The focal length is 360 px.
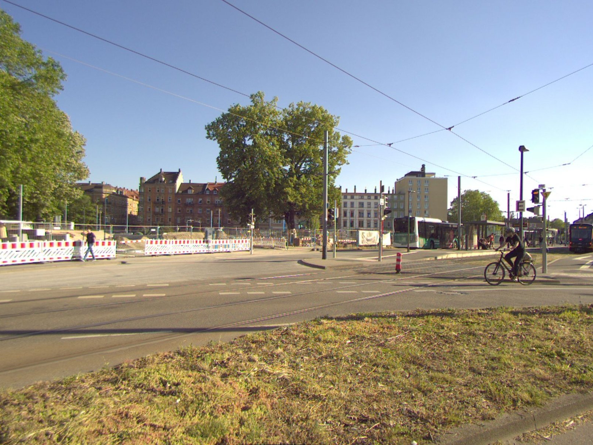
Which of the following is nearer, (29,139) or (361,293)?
(361,293)

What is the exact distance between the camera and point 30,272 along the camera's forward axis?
42.3 ft

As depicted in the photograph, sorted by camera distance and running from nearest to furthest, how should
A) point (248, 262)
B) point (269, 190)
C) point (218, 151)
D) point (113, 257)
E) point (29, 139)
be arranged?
1. point (248, 262)
2. point (113, 257)
3. point (29, 139)
4. point (269, 190)
5. point (218, 151)

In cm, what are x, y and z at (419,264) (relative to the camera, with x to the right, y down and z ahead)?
(597, 197, 1800)

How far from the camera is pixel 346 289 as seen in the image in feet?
32.2

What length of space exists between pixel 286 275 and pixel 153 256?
12.6m

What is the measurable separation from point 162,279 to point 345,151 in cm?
5181

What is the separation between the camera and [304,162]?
2156 inches

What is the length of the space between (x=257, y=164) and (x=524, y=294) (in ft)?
132

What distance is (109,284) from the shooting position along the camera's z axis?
31.1 feet

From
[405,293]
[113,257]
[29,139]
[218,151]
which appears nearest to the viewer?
[405,293]

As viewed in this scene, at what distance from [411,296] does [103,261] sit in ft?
51.2

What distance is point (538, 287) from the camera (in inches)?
411

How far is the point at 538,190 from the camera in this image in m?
16.3

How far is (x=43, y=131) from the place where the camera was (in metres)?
28.7

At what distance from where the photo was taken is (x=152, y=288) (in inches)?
354

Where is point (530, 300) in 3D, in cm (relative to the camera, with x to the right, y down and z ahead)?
(504, 162, 809)

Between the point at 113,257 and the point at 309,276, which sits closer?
the point at 309,276

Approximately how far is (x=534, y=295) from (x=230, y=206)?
46009 mm

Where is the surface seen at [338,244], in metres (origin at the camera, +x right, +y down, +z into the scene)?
(4.28, 2.21, 37.67)

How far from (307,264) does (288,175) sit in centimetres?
3287

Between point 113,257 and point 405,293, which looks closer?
point 405,293

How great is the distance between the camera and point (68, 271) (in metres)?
12.9
